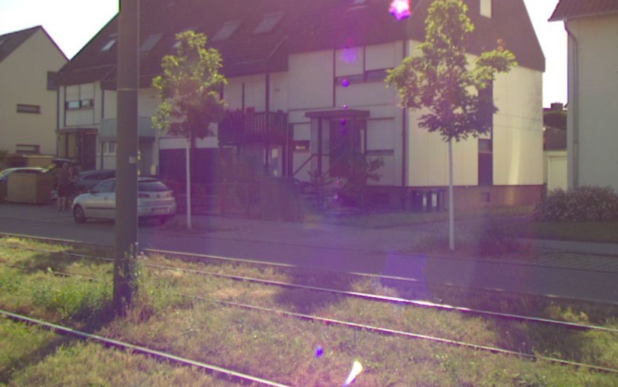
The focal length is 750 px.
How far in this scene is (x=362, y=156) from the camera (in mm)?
28384

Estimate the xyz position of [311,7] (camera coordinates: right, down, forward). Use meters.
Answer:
(0.13, -7.63, 31.48)

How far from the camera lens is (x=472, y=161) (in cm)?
3020

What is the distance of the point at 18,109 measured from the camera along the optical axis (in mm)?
52672

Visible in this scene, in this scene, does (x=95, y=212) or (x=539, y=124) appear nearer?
(x=95, y=212)

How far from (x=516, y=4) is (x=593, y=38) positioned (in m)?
11.0

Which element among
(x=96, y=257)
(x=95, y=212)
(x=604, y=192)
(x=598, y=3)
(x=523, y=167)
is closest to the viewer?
(x=96, y=257)

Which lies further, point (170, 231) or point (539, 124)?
point (539, 124)

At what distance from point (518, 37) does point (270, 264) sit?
25.1m

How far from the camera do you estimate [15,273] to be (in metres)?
10.7

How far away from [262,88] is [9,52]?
27.6 meters

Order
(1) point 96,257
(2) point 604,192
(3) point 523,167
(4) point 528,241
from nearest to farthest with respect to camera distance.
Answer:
(1) point 96,257
(4) point 528,241
(2) point 604,192
(3) point 523,167

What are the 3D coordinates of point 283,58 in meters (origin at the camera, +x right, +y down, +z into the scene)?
(-1.03, -5.40, 30.64)

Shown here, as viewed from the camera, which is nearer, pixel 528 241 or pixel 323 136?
pixel 528 241

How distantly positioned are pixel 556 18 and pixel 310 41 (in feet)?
34.9

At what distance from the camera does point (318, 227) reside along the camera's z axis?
20327mm

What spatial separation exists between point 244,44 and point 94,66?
38.9ft

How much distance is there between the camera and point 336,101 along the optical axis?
2929 cm

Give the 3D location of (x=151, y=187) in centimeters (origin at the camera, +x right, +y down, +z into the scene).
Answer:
(-472, -19, 2288)

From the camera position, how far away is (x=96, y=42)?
143 ft

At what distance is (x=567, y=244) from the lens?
1550cm

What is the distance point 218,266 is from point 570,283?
16.8 ft

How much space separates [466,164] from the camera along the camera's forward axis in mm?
29924
